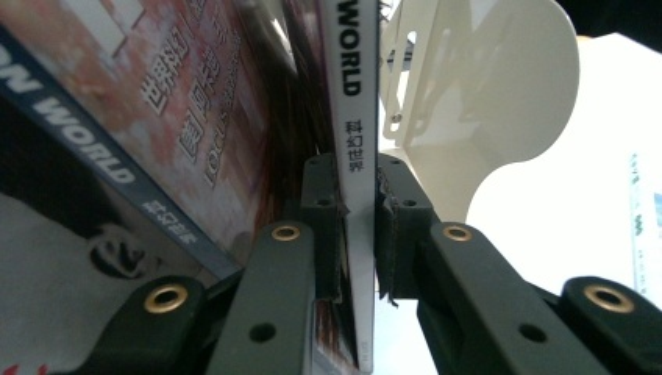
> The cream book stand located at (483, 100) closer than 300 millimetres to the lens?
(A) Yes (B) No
A
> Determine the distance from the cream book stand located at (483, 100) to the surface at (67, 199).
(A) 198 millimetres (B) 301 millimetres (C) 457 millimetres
A
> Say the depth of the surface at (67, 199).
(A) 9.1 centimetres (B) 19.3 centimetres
A
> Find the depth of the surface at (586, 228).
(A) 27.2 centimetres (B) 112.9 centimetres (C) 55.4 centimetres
A
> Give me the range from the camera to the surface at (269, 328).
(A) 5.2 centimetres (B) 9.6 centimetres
A
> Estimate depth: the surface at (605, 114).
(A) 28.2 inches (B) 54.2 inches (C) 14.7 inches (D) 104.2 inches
C
